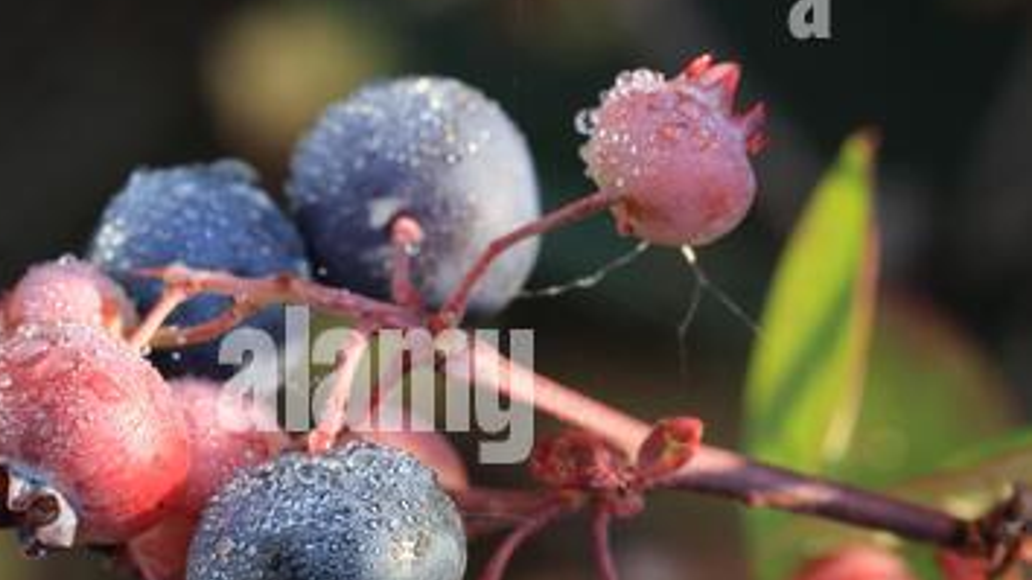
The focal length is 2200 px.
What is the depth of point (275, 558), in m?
0.075
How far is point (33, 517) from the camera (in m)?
0.077
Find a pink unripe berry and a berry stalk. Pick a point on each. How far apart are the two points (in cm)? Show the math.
Pink unripe berry: pixel (68, 438), depth ≈ 7.7 cm
Berry stalk: pixel (721, 461), depth ≈ 8.6 cm
Offset across the image ≈ 2.4 cm
Depth offset = 8.6 - 7.7 = 0.9 cm
Total distance = sqrt(offset across the image^2 + depth offset^2) = sqrt(2.4^2 + 0.9^2) = 2.6 cm
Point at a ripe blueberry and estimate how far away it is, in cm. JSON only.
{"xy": [325, 561], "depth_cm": 7.5}
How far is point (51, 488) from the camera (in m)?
0.077
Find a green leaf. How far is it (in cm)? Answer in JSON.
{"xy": [814, 342], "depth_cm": 10.6}
